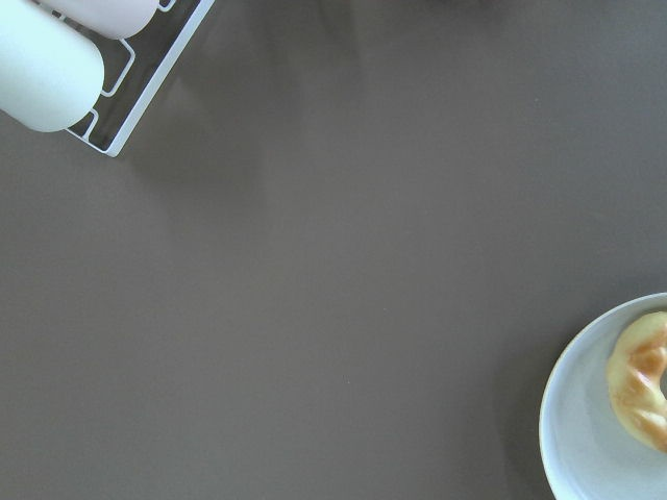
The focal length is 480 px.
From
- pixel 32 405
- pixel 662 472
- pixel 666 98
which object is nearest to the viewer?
pixel 662 472

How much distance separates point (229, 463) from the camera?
387 mm

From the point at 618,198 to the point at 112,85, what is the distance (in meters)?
0.418

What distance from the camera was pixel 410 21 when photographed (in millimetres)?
396

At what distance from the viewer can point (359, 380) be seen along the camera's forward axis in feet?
1.248

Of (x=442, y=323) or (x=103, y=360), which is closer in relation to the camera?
(x=442, y=323)

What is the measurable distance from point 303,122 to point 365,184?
7.4 cm

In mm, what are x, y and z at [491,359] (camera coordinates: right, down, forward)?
(120, 82, 370)

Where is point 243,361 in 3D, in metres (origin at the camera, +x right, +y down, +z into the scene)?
(-0.073, 0.088, 0.392)

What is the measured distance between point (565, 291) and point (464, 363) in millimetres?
94

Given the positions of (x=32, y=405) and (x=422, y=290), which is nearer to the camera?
(x=422, y=290)

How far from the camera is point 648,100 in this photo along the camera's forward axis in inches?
14.59

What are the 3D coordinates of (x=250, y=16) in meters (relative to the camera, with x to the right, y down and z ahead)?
(-0.071, -0.202, 0.412)

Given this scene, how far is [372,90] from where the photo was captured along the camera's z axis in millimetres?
396

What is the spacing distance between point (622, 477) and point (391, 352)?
188mm

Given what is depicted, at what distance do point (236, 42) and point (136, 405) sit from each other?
316mm

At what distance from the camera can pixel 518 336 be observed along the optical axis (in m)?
0.369

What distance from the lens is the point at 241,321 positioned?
0.394 m

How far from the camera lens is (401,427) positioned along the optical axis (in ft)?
1.227

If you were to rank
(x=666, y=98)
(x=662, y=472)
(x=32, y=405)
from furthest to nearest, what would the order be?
(x=32, y=405) > (x=666, y=98) > (x=662, y=472)

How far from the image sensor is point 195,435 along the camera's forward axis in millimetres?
392

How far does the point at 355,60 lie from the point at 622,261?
0.857 ft

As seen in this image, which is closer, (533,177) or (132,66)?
(533,177)
